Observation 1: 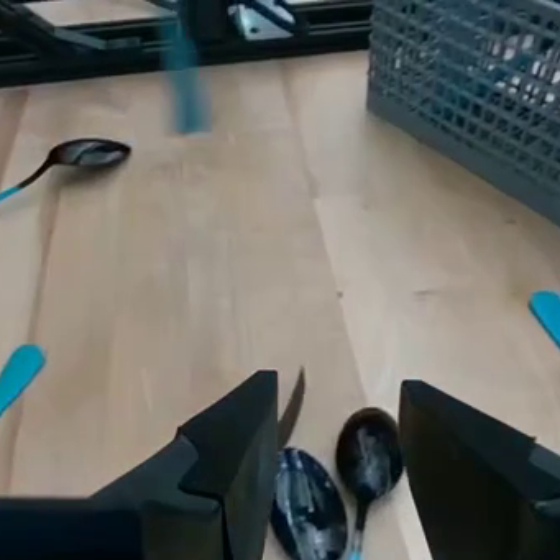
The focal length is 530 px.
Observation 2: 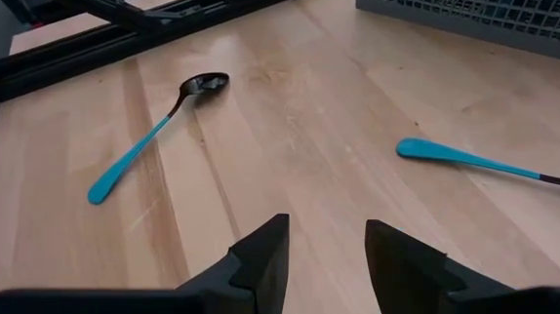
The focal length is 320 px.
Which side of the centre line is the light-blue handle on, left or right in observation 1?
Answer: right
